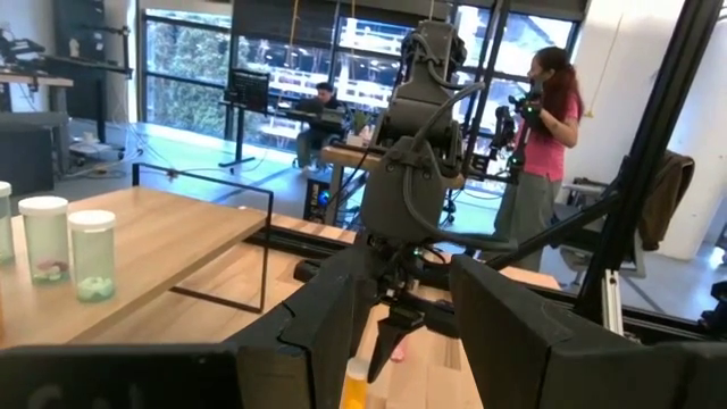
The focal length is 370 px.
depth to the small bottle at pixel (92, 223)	24.8 centimeters
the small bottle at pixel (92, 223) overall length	6.5 centimeters
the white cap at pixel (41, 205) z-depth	25.6 centimeters
